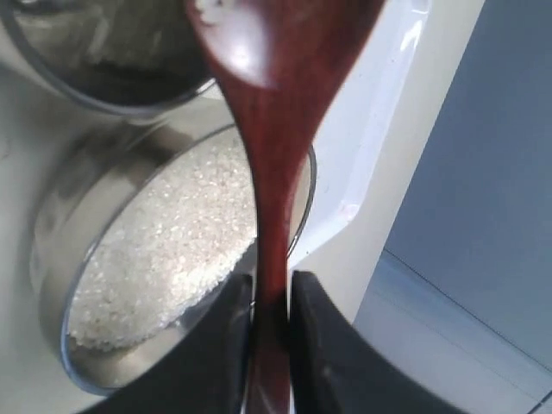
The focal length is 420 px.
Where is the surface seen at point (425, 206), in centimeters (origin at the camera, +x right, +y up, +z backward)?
(33.7, -3.9, -95.5)

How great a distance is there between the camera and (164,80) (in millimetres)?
109

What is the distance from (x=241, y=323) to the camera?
0.293 feet

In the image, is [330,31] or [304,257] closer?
[330,31]

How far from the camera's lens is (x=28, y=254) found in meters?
0.189

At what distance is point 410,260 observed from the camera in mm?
1063

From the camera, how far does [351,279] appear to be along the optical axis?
0.664 metres

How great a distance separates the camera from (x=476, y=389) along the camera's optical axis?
0.973 meters

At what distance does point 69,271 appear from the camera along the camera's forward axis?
13.0 cm

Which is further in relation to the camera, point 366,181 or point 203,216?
point 366,181

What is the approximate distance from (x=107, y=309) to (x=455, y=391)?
3.388 ft

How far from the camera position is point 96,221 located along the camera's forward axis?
129mm

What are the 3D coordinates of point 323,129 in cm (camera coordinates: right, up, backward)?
(3.8, 4.7, -33.7)

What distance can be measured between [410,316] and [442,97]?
2.275 feet

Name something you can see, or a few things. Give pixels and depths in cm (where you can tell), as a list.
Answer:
- steel cup (96, 60)
- wider steel bowl (61, 259): 13.4 cm
- reddish-brown wooden spoon (274, 129): 9.3 cm

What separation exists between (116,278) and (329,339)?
0.126 metres

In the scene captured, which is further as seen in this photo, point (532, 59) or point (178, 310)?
point (532, 59)
